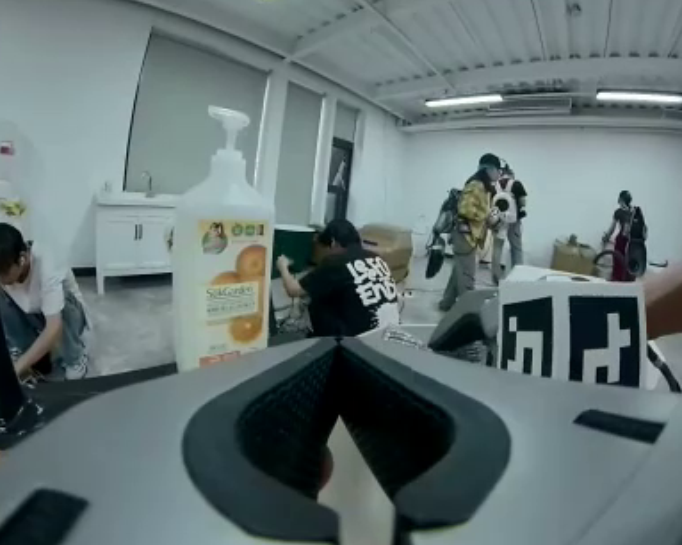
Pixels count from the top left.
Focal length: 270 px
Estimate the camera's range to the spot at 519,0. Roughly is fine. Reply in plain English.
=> 4 ft.
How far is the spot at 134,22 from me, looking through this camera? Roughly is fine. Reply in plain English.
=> That's 5 ft.
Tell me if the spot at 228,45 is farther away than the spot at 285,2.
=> yes
